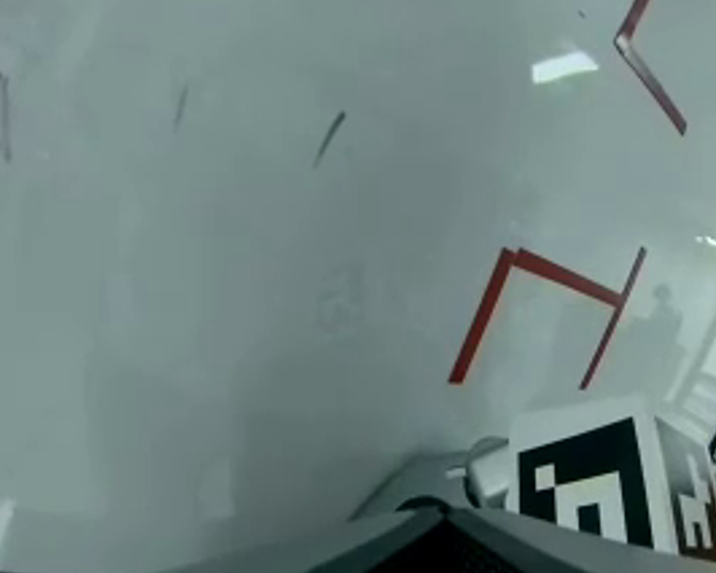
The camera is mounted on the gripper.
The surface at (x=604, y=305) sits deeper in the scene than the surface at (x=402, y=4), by 0.116m.
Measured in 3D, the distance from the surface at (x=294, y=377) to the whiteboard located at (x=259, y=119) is 0.105m.
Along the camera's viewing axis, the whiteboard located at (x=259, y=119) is 0.141m out.
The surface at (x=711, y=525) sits 0.092m from the camera.
